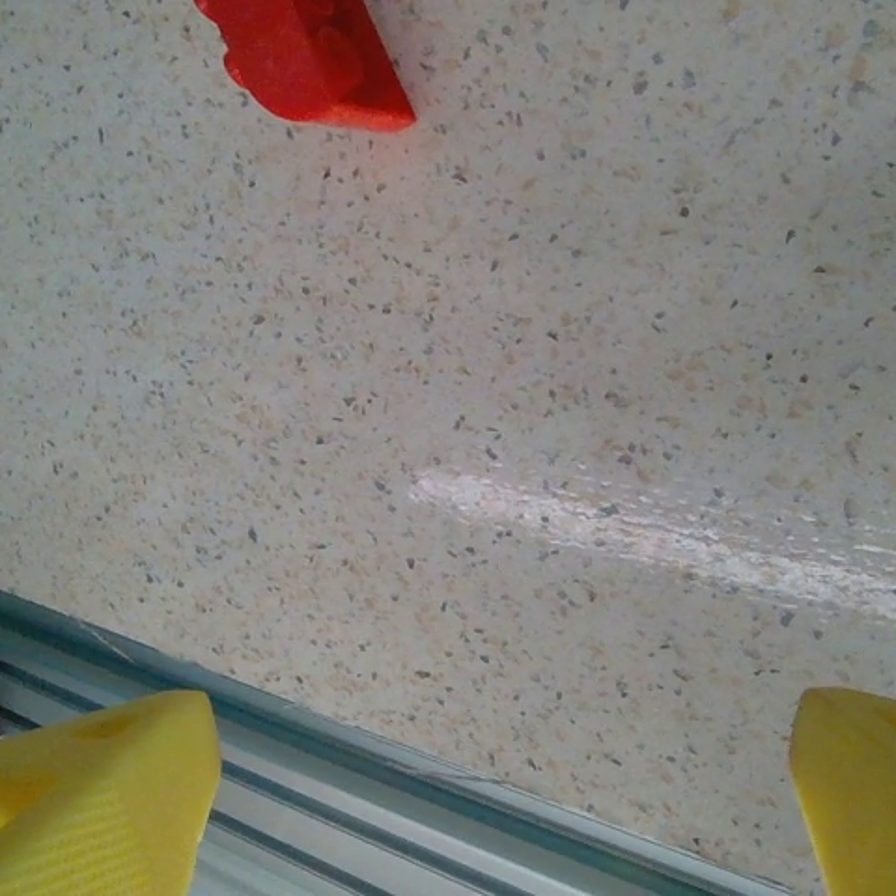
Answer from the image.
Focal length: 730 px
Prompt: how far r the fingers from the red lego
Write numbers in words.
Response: Fourteen centimetres.

